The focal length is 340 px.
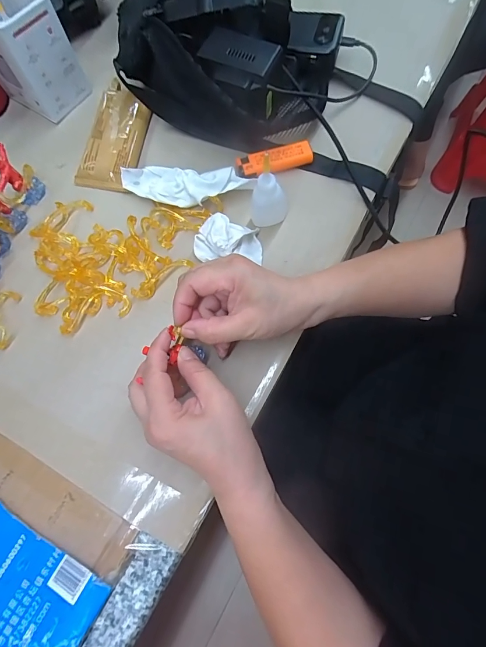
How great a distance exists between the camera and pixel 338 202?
1.192 feet

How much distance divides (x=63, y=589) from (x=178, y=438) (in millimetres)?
156

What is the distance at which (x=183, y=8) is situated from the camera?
34.1 cm

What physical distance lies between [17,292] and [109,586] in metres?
0.274

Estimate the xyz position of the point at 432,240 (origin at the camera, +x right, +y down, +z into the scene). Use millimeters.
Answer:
(177, -78, 320)

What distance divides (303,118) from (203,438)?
1.083 ft

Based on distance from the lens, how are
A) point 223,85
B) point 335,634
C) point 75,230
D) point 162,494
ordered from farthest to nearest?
point 75,230 → point 223,85 → point 162,494 → point 335,634

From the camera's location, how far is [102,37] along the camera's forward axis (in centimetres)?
44.5

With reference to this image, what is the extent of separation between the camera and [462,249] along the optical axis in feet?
0.983

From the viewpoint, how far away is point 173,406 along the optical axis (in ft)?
0.784

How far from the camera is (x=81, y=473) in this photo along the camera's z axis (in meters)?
0.290

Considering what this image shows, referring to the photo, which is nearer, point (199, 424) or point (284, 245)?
point (199, 424)

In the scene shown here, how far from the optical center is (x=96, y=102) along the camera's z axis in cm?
41.8

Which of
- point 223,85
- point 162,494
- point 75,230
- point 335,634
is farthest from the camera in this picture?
point 75,230

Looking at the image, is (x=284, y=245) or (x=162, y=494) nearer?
(x=162, y=494)

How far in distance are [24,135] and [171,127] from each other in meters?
0.182

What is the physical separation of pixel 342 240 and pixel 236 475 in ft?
0.817

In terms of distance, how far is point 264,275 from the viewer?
0.266 meters

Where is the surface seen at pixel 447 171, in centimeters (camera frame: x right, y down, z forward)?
(69.1, -51.6, 116.4)

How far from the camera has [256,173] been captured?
1.172ft

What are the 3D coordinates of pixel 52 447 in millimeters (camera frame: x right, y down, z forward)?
(-164, 107, 297)

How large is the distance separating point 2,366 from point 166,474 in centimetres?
18.5

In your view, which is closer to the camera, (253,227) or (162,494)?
(162,494)
